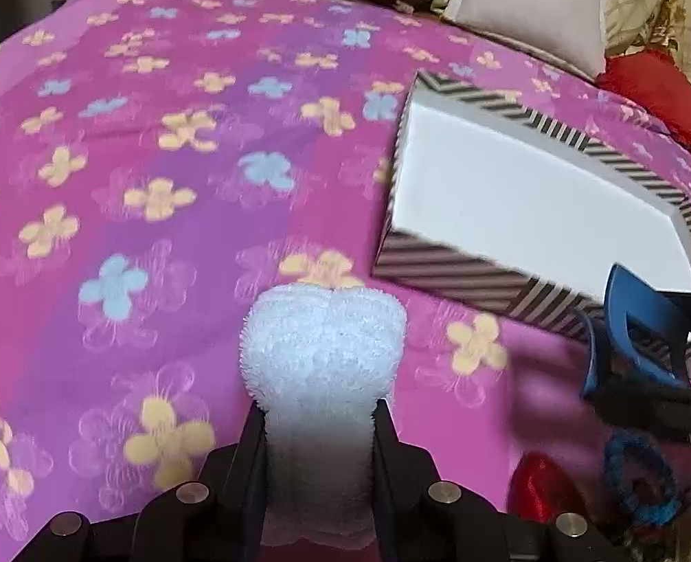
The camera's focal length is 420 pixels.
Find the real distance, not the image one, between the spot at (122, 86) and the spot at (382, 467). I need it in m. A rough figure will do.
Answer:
0.39 meters.
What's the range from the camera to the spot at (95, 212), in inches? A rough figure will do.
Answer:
9 inches.
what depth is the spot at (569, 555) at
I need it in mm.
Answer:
57 millimeters.
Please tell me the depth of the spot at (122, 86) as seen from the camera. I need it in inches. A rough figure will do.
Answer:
13 inches.
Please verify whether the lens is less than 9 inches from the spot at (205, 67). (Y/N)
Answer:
N.
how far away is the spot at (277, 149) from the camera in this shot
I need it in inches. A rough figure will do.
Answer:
11 inches.
